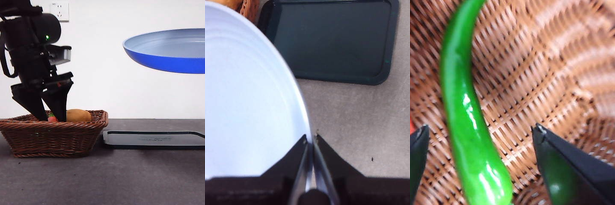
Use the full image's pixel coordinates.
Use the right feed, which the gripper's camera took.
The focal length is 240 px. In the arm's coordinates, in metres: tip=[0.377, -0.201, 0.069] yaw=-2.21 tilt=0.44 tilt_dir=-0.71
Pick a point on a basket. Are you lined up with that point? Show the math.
Basket: pixel (559, 45)
Going straight down, the gripper lands at: (480, 129)
Gap right in the picture ≈ 0.056 m
Gap up in the picture ≈ 0.057 m
Picture right, in the arm's axes = (cos(yaw), sin(yaw)) = (cos(-2.21), sin(-2.21)) = (-0.597, -0.803)
Picture up, in the arm's axes = (-sin(yaw), cos(yaw)) = (0.803, -0.597)
Move = gap right × picture right + gap up × picture up = 0.056 × (-0.597, -0.803) + 0.057 × (0.803, -0.597) = (0.012, -0.079) m
Target = tip + move = (0.377, -0.201) + (0.012, -0.079) = (0.389, -0.280) m
Distance to move = √(0.012² + (-0.079)²) = 0.080 m
Lined up (within 0.02 m)? 0.080 ≥ 0.02, so no
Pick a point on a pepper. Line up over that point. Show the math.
Pepper: pixel (466, 110)
Going straight down, the gripper lands at: (480, 129)
Gap right in the picture ≈ -0.008 m
Gap up in the picture ≈ 0.011 m
Picture right, in the arm's axes = (cos(yaw), sin(yaw)) = (cos(-2.21), sin(-2.21)) = (-0.597, -0.803)
Picture up, in the arm's axes = (-sin(yaw), cos(yaw)) = (0.803, -0.597)
Move = gap right × picture right + gap up × picture up = -0.008 × (-0.597, -0.803) + 0.011 × (0.803, -0.597) = (0.014, 0.000) m
Target = tip + move = (0.377, -0.201) + (0.014, 0.000) = (0.391, -0.201) m
Distance to move = √(0.014² + 0.000²) = 0.014 m
Lined up before the move (within 0.02 m)? 0.014 < 0.02, so yes
